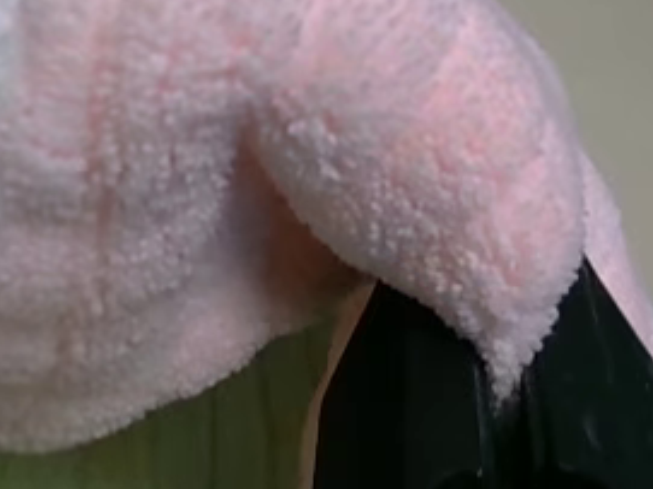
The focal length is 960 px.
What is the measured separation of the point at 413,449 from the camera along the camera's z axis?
0.080 m

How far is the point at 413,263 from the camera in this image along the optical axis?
0.091 m

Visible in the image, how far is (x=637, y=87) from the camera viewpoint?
0.480 meters

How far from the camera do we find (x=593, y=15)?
51.5cm

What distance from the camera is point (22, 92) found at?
0.082 m

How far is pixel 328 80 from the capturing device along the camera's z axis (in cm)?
8.5

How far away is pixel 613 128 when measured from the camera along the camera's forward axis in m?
0.438

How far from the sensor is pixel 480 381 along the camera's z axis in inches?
3.44

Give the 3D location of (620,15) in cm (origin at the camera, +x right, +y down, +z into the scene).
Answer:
(17.0, -13.2, 53.2)

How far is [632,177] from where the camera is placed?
1.365 feet
